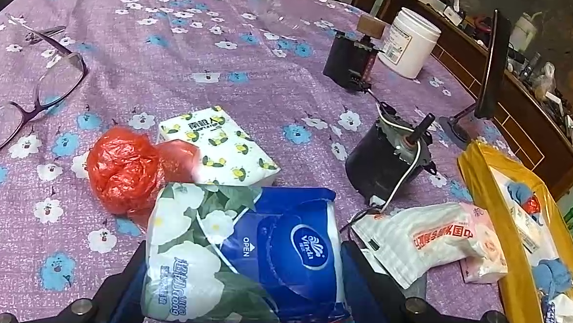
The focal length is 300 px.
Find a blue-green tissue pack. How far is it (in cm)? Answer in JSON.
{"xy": [232, 256], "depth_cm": 10.0}
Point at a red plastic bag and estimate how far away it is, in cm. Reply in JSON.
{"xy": [127, 170], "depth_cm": 15.4}
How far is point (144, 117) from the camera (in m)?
0.23
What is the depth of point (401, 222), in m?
0.18
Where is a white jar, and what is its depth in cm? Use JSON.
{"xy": [408, 40], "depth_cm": 41.4}
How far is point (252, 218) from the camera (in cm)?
10.9
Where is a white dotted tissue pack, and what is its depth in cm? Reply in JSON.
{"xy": [230, 157], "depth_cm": 18.8}
